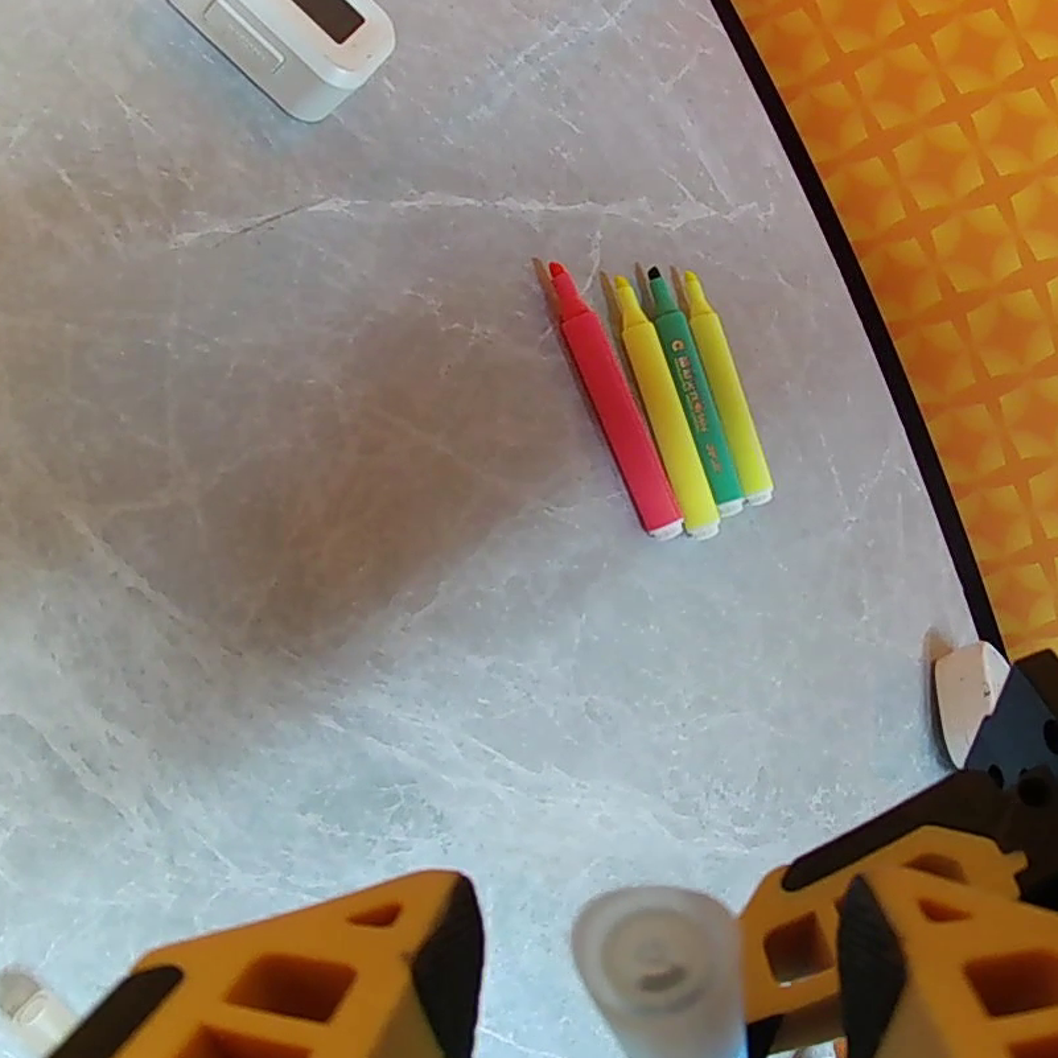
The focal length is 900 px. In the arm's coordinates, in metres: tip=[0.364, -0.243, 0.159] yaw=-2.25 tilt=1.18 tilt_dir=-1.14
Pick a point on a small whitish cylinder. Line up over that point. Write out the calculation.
Small whitish cylinder: pixel (31, 1007)
Spot straight below the gripper: (146, 844)
Error right in the picture ≈ -0.030 m
Error up in the picture ≈ -0.047 m
Picture right, in the arm's axes = (cos(yaw), sin(yaw)) = (cos(-2.25), sin(-2.25)) = (-0.628, -0.778)
Picture up, in the arm's axes = (-sin(yaw), cos(yaw)) = (0.778, -0.628)
Move = error right × picture right + error up × picture up = -0.030 × (-0.628, -0.778) + (-0.047) × (0.778, -0.628) = (-0.018, 0.053) m
New position = tip + move = (0.364, -0.243) + (-0.018, 0.053) = (0.346, -0.190) m
Distance to move = √((-0.018)² + 0.053²) = 0.056 m
Lined up before moving (within 0.02 m)? 0.056 ≥ 0.02, so no
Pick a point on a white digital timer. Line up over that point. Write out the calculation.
White digital timer: pixel (280, 5)
Spot straight below the gripper: (146, 844)
Error right in the picture ≈ -0.037 m (as if seen from straight overhead; perspective puts the point's pixel right of the landing spot)
Error up in the picture ≈ 0.254 m
Picture right, in the arm's axes = (cos(yaw), sin(yaw)) = (cos(-2.25), sin(-2.25)) = (-0.628, -0.778)
Picture up, in the arm's axes = (-sin(yaw), cos(yaw)) = (0.778, -0.628)
Move = error right × picture right + error up × picture up = -0.037 × (-0.628, -0.778) + 0.254 × (0.778, -0.628) = (0.221, -0.131) m
New position = tip + move = (0.364, -0.243) + (0.221, -0.131) = (0.585, -0.374) m
Distance to move = √(0.221² + (-0.131)²) = 0.257 m
Lined up before moving (within 0.02 m)? 0.257 ≥ 0.02, so no
